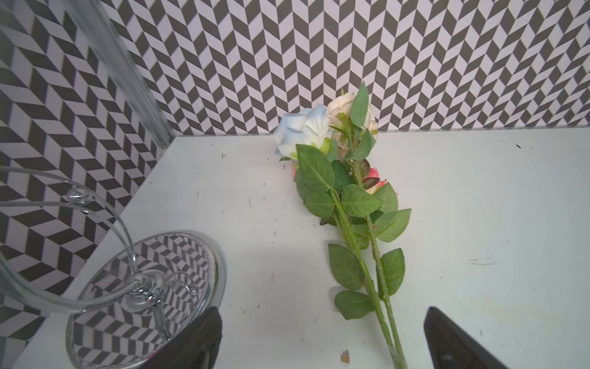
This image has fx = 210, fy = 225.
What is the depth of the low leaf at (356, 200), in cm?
23.9
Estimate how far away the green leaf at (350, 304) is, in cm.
22.4
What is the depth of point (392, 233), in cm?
24.8
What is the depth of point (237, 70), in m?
0.400
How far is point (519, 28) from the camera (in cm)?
35.9
